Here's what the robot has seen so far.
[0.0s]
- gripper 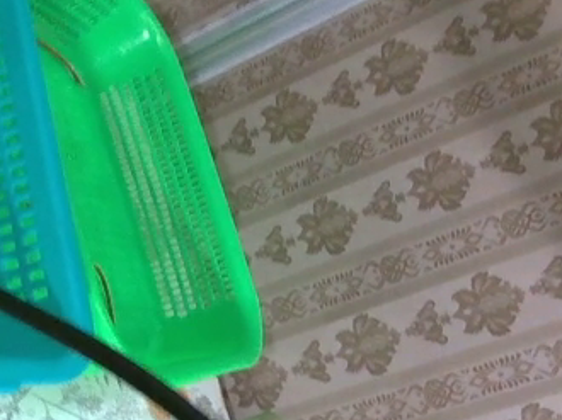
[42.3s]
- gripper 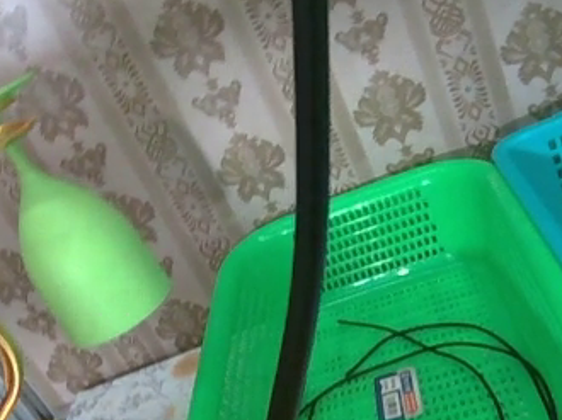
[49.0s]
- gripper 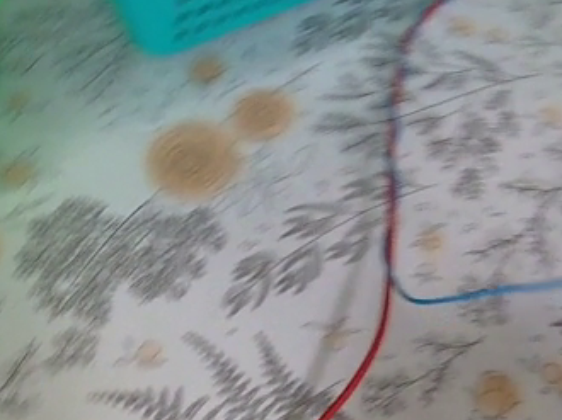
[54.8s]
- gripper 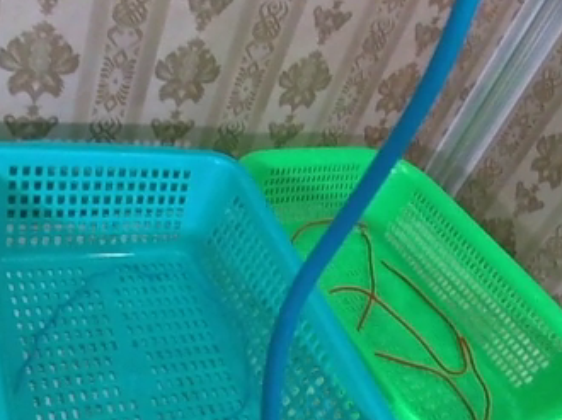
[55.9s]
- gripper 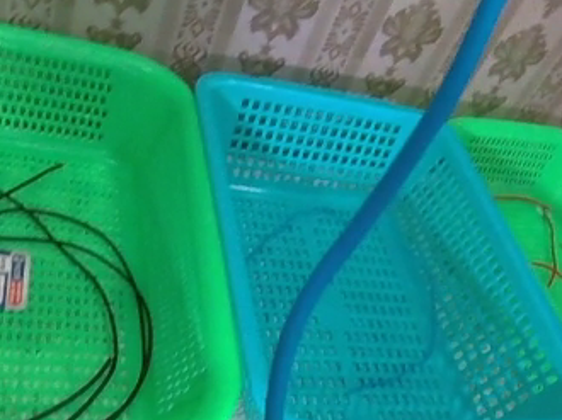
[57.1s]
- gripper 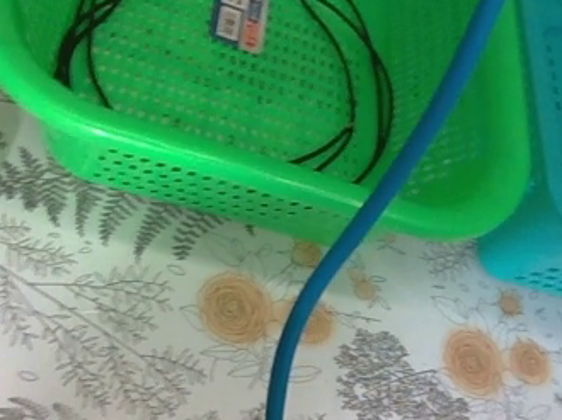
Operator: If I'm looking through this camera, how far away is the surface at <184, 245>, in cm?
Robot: 34.8 cm
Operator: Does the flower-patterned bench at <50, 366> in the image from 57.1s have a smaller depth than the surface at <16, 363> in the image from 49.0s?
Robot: no
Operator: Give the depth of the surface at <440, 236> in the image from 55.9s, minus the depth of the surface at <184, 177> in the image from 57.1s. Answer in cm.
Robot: 32.0 cm
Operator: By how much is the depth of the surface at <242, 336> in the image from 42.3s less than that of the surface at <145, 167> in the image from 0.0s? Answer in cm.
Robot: 9.7 cm
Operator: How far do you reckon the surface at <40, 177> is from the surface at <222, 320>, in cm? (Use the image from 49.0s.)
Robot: 10.5 cm
